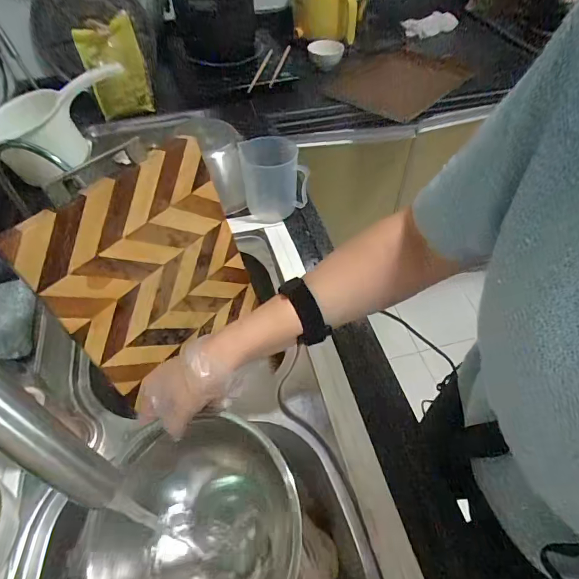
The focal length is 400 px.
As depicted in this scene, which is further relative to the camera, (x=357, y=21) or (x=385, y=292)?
(x=357, y=21)

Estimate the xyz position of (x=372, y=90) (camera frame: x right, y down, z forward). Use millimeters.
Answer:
(218, -524, 1046)

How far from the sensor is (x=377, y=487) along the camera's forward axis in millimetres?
417

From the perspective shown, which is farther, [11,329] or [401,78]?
[401,78]

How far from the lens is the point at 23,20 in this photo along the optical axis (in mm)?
790

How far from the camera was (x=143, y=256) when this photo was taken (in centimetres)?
49.8

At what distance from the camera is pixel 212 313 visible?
0.618 meters

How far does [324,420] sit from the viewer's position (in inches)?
18.89

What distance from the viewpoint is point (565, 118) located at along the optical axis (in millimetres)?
206

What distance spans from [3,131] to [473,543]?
890 mm

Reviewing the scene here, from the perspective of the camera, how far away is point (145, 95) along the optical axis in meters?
0.869

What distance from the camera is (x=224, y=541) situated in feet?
1.469

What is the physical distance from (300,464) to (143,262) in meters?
0.346

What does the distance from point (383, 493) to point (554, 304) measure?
0.946ft

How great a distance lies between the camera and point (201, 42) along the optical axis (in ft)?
3.401

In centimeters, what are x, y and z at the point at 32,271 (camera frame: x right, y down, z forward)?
(-26.3, -1.9, 40.7)

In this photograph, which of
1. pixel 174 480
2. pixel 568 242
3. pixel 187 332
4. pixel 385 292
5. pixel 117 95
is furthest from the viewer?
pixel 117 95

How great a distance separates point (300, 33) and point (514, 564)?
1237 millimetres

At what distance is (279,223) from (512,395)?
0.479 m

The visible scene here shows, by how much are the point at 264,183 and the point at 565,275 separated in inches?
22.43

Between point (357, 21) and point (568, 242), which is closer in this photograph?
point (568, 242)

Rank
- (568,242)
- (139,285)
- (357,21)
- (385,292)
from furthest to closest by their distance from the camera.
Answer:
(357,21) > (139,285) > (385,292) > (568,242)

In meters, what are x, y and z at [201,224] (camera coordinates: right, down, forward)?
(-0.122, -0.090, 0.550)
